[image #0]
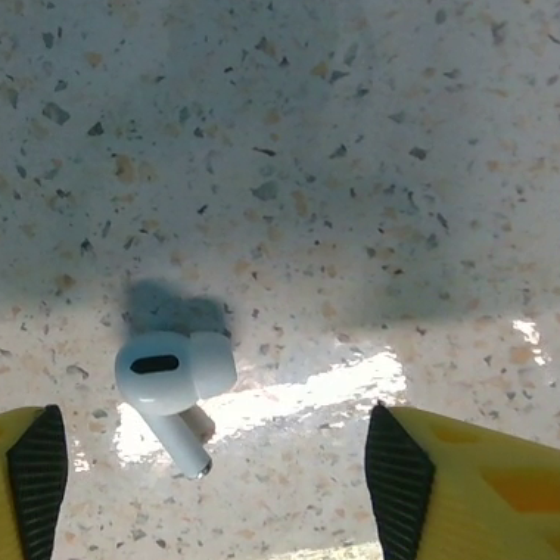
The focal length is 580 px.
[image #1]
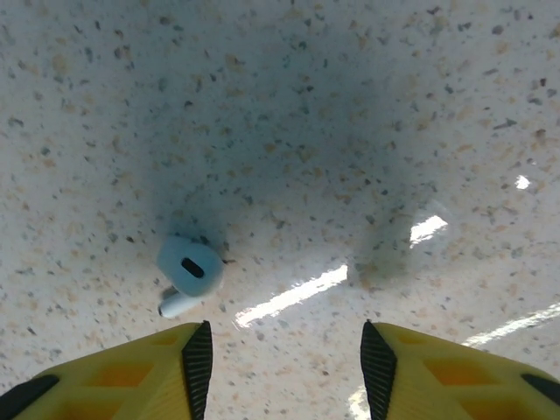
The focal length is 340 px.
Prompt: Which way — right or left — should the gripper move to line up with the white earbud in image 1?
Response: left

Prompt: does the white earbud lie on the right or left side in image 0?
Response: left

